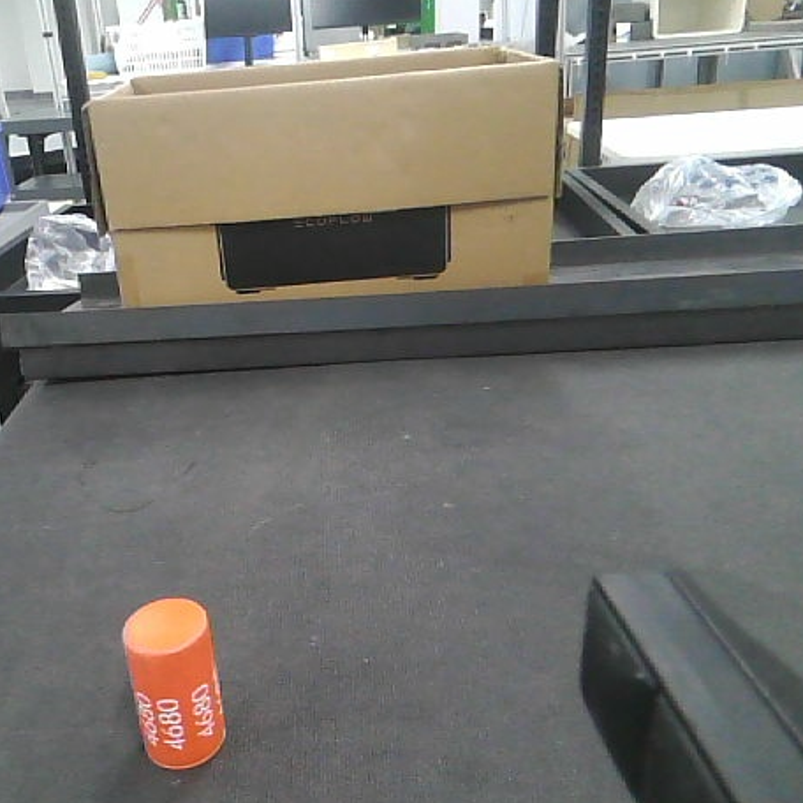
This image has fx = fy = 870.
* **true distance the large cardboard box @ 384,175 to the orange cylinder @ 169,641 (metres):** 0.571
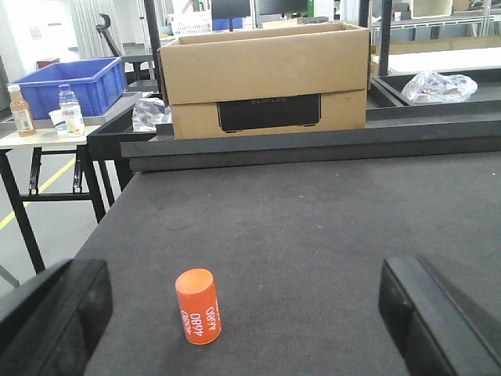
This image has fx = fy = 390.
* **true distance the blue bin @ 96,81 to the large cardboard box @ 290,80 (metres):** 0.946
